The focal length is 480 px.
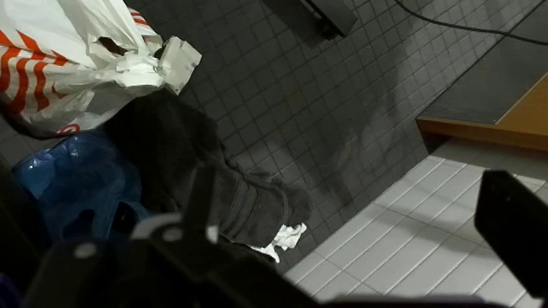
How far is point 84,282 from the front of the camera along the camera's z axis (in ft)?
0.311

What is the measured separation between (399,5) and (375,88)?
0.835 ft

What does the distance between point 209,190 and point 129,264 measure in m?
0.035

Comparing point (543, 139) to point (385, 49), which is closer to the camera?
point (543, 139)

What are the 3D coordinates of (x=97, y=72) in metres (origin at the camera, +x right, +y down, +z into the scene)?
(-0.269, -0.124, 0.717)

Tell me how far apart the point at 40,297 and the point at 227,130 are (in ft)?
3.689

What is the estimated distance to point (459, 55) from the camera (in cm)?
159.9

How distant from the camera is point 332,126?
1390mm

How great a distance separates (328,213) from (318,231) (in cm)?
6.2

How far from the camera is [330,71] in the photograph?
4.413ft

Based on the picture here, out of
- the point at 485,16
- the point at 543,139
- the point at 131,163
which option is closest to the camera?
the point at 131,163

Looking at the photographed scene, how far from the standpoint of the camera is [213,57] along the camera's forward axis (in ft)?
3.756

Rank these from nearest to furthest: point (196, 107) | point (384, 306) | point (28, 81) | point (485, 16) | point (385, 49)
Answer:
point (384, 306), point (28, 81), point (196, 107), point (385, 49), point (485, 16)

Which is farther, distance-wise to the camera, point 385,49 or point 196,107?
point 385,49

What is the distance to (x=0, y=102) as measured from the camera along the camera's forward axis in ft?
2.872

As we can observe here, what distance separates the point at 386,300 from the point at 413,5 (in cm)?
155.1

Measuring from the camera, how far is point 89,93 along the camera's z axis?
2.474ft

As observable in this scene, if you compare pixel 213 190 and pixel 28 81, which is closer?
pixel 213 190

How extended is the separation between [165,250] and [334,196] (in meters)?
1.354

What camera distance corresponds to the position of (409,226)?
1388 mm

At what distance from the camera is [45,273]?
0.098 meters

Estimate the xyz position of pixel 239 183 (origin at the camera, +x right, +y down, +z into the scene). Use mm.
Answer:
(-82, 69, 1137)

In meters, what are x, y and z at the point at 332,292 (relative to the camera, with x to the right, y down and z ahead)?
(0.156, 0.374, 1.315)
